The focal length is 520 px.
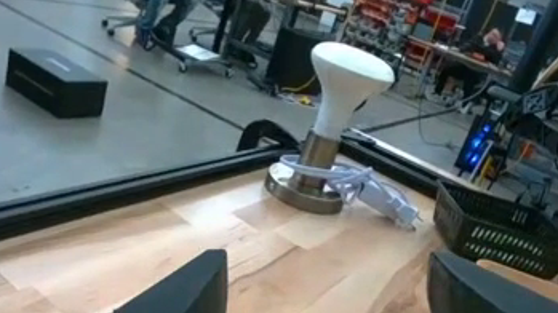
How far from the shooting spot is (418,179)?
31.46 inches

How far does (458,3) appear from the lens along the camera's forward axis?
411.8 cm

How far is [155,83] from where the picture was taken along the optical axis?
9.677ft

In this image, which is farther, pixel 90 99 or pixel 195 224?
pixel 90 99

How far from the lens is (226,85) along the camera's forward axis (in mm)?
3193

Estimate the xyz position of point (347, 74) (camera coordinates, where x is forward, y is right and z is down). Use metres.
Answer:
(0.572, 0.075, -0.090)

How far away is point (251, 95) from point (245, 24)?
87.0 cm

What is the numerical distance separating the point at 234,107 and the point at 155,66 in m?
0.634

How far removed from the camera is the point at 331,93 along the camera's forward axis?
0.593 metres

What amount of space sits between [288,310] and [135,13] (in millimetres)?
4058

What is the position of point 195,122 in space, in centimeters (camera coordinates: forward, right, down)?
(261.8, -41.8, -17.0)

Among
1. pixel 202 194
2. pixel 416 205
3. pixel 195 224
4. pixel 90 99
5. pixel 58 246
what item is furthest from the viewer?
pixel 90 99

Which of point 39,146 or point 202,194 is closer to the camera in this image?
point 202,194

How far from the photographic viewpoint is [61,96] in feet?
7.790

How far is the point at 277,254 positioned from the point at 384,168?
366 millimetres

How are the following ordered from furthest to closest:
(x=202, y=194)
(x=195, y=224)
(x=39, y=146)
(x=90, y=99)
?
(x=90, y=99), (x=39, y=146), (x=202, y=194), (x=195, y=224)

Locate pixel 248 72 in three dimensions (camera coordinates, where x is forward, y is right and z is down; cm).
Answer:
(358.9, -20.8, -57.1)

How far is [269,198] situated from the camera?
24.13 inches

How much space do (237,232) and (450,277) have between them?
0.448m

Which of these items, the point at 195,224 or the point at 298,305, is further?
the point at 195,224

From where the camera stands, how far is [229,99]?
2994 mm

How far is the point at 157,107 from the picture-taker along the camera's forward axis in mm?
2665

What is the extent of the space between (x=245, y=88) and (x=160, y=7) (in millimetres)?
963
